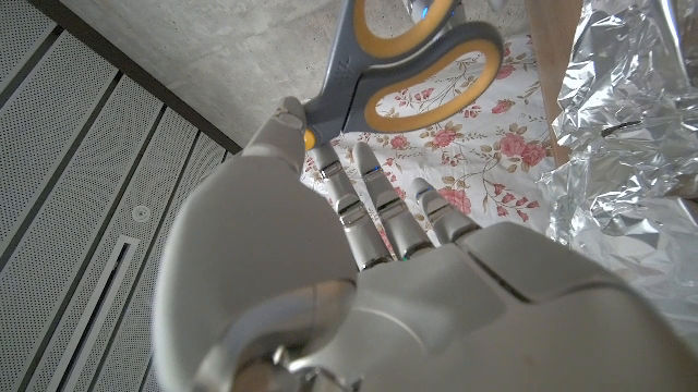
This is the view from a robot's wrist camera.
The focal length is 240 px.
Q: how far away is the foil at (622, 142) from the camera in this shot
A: 25.0 cm
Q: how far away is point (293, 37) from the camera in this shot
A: 92.9 cm
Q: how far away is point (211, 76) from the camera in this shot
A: 115.6 cm
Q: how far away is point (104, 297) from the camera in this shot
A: 99.9 cm
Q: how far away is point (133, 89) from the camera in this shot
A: 113.3 cm
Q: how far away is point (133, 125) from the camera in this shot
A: 112.4 cm
